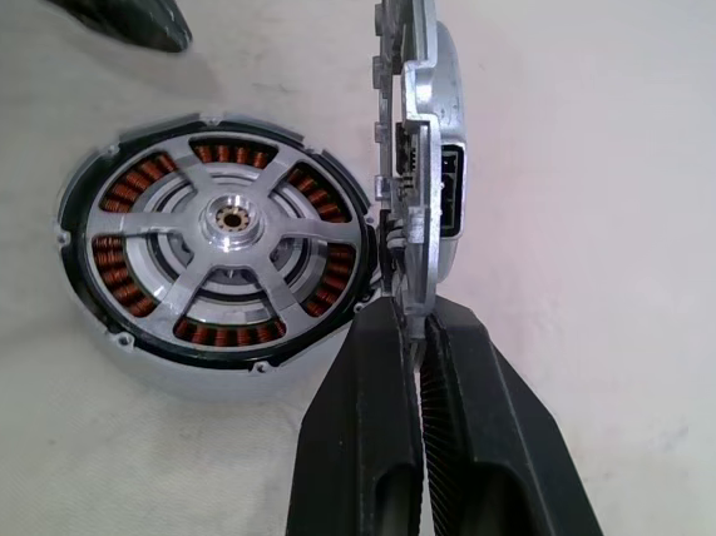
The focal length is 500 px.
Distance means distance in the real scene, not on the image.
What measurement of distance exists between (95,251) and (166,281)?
0.072 ft

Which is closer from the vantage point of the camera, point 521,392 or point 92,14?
point 521,392

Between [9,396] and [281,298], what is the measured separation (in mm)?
79

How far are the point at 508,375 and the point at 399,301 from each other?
28 millimetres

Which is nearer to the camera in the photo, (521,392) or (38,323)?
(521,392)

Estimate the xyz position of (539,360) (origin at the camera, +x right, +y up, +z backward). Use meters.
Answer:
(0.069, -0.035, -0.186)

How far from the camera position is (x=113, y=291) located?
0.467 ft

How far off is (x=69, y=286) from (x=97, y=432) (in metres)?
0.043

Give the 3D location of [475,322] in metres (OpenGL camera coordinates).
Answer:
(0.019, -0.009, -0.081)

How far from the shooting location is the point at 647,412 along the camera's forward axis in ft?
0.612

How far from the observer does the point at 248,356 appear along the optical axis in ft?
0.467

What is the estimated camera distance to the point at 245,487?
0.140m

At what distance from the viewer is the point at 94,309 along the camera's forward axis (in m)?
0.139

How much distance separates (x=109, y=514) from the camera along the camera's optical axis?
12.9cm

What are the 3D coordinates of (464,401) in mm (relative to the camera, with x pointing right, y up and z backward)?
(14, -18, -65)

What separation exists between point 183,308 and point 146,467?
45 mm

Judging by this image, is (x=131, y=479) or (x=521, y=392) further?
(x=131, y=479)

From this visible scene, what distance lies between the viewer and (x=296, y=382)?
0.523 ft

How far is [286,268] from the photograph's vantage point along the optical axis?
0.526 ft

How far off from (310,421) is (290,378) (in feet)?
0.295

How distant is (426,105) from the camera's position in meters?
0.086
